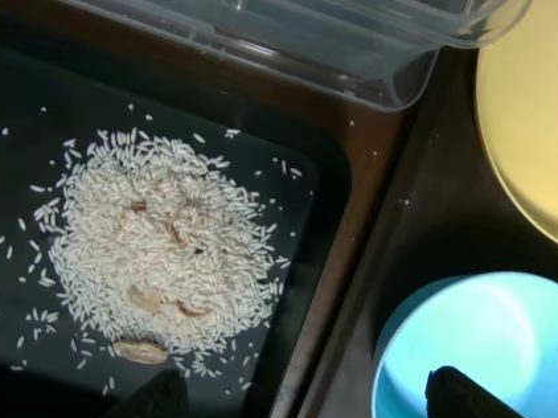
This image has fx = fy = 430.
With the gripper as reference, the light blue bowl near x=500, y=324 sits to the right.
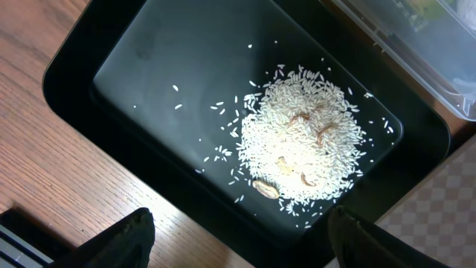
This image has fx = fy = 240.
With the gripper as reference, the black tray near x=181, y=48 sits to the left.
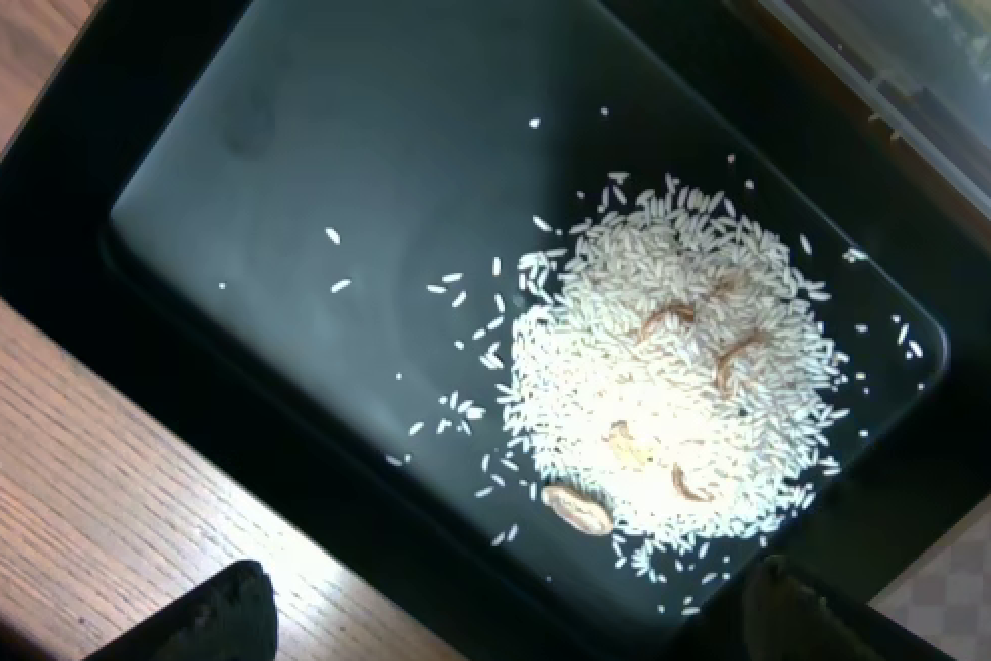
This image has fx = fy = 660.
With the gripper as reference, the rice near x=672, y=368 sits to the right.
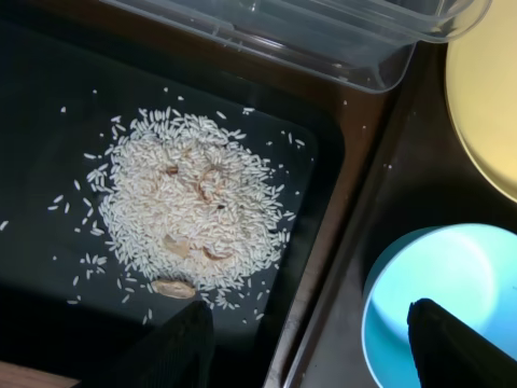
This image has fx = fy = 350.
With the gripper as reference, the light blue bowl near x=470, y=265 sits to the right.
